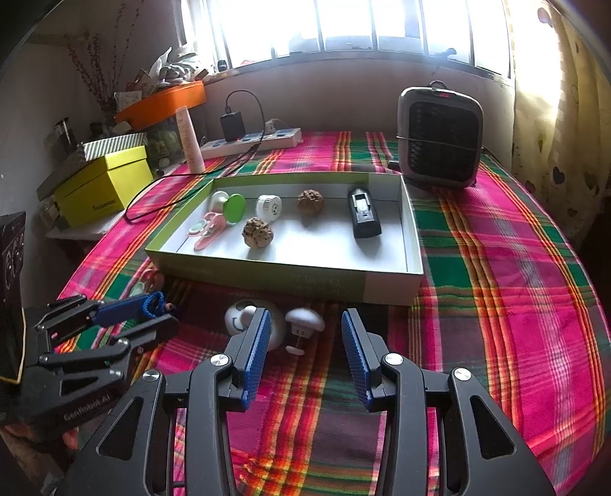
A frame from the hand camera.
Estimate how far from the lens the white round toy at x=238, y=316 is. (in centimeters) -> around 14.8 cm
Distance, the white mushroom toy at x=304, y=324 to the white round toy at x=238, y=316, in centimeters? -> around 4.4 cm
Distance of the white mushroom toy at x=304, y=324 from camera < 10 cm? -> no
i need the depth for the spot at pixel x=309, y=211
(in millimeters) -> around 242 mm
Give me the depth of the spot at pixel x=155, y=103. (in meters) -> around 0.416 m
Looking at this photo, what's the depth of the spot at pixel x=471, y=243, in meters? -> around 0.193 m
